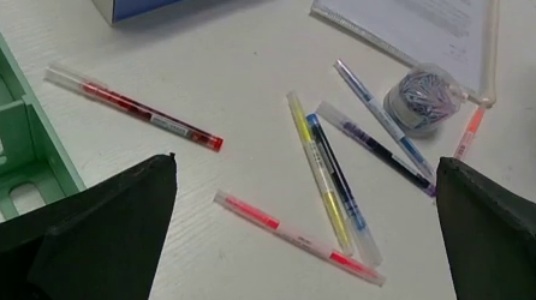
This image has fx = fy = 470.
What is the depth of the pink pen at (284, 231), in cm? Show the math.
Actual size ≈ 15.2 cm
Endpoints: (217, 196), (382, 283)
Size in pixels = √((382 - 217)² + (283 - 196)²) = 187 px
Distance from the camera = focal length × actual size / size in pixels = 470 × 15.2 / 187 = 38.2 cm
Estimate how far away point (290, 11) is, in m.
0.486
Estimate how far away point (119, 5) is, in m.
0.378
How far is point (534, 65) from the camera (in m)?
0.624
